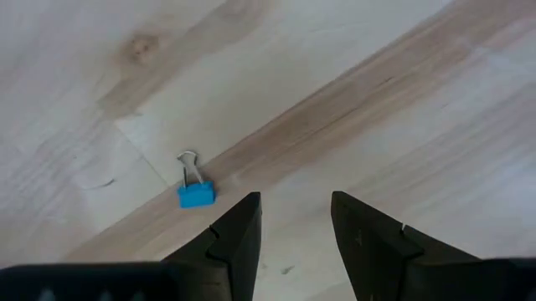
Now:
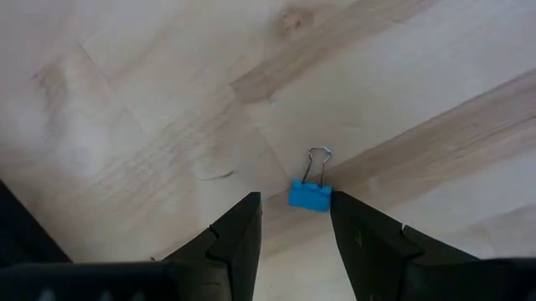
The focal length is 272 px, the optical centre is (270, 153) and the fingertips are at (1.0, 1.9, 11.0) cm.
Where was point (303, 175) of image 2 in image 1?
[184, 179]
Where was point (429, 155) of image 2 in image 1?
[274, 151]
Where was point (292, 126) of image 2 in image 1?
[159, 136]
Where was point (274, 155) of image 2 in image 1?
[147, 162]
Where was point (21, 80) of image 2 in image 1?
out of view
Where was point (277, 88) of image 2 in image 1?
[139, 104]
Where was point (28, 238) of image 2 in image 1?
out of view
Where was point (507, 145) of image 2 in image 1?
[333, 138]
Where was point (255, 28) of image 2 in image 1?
[108, 52]
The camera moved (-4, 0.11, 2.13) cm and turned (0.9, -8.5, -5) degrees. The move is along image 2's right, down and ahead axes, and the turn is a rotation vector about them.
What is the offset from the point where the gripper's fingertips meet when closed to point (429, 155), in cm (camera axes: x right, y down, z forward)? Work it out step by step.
Match in image 1: (274, 151)
Lens distortion: small
Without the rotation = (274, 151) rotated by (-0.9, 8.5, 5) degrees = (315, 157)
Parallax in x = 315 - 429 = -114 px
Pixels from centre = 315 - 270 = 45 px
Depth = (focal length * move right - pixels from centre * move ahead) / parallax = (272 * (-4) - 45 * 2.13) / (-114) = (-1088 - 95.85) / (-114) = -1183.85 / (-114) = 10.4 cm
Right of the camera = (x - centre x) * depth / focal length = (429 - 270) * 10.4 / 272 = 6.1 cm
Down from the camera = (y - centre y) * depth / focal length = (155 - 153) * 10.4 / 272 = 0.1 cm
From the fingertips = (right, down, depth) - fingertips = (6.1, 0.1, 10.4) - (1.0, 1.9, 11.0) = (5.1, -1.8, -0.6) cm
If I closed now, would that point be between the fingertips? no
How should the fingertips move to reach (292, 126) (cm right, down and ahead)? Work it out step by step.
Match in image 1: (159, 136)
Lens distortion: small
Without the rotation = (159, 136) rotated by (-0.9, 8.5, 5) degrees = (205, 134)
Parallax in x = 205 - 292 = -87 px
Pixels from centre = 205 - 270 = -65 px
Depth = (focal length * move right - pixels from centre * move ahead) / parallax = (272 * (-4) - (-65) * 2.13) / (-87) = (-1088 - (-138.45)) / (-87) = -949.55 / (-87) = 10.9 cm
Right of the camera = (x - centre x) * depth / focal length = (292 - 270) * 10.9 / 272 = 0.9 cm
Down from the camera = (y - centre y) * depth / focal length = (126 - 153) * 10.9 / 272 = -1.1 cm
From the fingertips = (right, down, depth) - fingertips = (0.9, -1.1, 10.9) - (1.0, 1.9, 11.0) = (-0.1, -3.0, -0.1) cm
If I closed now, would that point be between the fingertips? no
